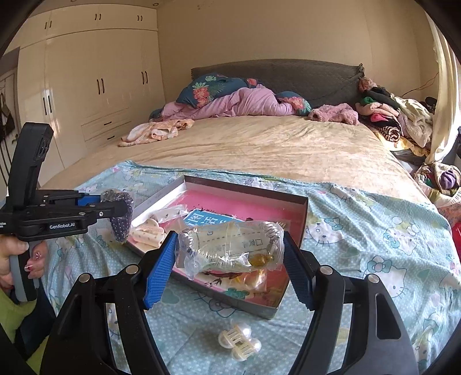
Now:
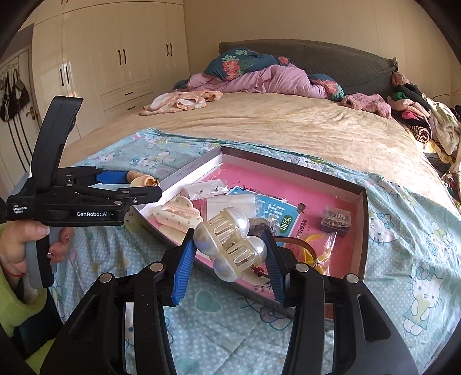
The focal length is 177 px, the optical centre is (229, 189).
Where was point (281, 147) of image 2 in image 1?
[239, 170]
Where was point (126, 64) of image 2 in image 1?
[104, 93]
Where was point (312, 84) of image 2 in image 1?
[279, 102]
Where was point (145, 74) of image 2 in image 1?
[123, 103]
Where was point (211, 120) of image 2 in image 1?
[181, 150]
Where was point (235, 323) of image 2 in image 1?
[190, 312]
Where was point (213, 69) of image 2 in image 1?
[184, 98]
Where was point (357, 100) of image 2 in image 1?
[323, 112]
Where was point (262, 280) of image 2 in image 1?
[210, 278]
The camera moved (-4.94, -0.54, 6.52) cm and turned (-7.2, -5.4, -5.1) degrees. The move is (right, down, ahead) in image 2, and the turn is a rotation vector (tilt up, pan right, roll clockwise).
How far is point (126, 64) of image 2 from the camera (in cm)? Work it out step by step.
Same point in image 1: (104, 93)
Lens distortion: too large to triangulate
Estimated depth ≈ 152.5 cm
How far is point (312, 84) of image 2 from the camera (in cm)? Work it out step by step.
Same point in image 1: (279, 102)
Lens distortion: too large to triangulate
Estimated depth ≈ 114.3 cm
